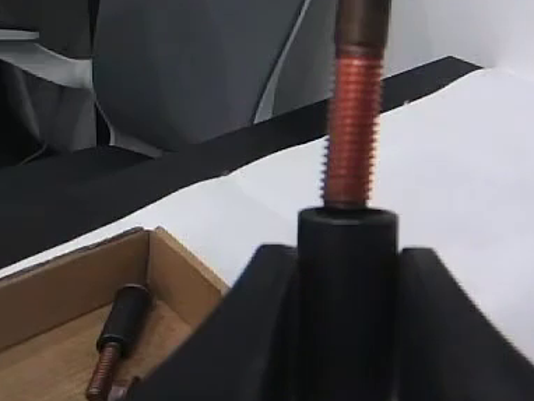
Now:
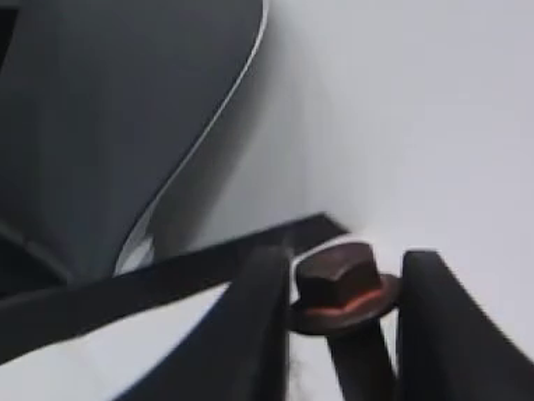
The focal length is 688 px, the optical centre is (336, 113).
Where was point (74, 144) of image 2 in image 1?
[184, 43]
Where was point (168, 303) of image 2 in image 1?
[306, 142]
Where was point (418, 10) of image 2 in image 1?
out of view
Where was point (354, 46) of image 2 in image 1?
out of view
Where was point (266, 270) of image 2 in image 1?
on the gripper
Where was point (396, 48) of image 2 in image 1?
out of view
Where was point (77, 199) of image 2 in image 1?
[199, 95]
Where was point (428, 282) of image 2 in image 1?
on the gripper
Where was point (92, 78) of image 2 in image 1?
out of view
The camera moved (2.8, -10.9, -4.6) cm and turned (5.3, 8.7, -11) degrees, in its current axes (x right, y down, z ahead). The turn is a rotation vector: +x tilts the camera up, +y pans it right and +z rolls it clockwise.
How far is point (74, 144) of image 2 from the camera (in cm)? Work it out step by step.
Same point in image 1: (184, 43)
Lens distortion: small
Corrected for the turn = (184, 43) rotated by (-5.3, -8.7, 11) degrees = (83, 66)
Parallax in y = 66 - 144 = -78 px
Pixels from centre = 66 - 113 = -47 px
Depth = (focal length · move down - pixels from centre · move ahead) / parallax = (688 · (-10.9) - (-47) · (-4.6)) / (-78) = (-7499.2 - 216.2) / (-78) = -7715.4 / (-78) = 98.9 cm
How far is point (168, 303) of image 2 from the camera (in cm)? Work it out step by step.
Same point in image 1: (306, 142)
Lens distortion: small
Corrected for the turn = (306, 142) rotated by (-5.3, -8.7, 11) degrees = (188, 190)
Parallax in y = 190 - 303 = -113 px
Pixels from centre = 190 - 113 = 77 px
Depth = (focal length · move down - pixels from centre · move ahead) / parallax = (688 · (-10.9) - 77 · (-4.6)) / (-113) = (-7499.2 - (-354.2)) / (-113) = -7145 / (-113) = 63.2 cm
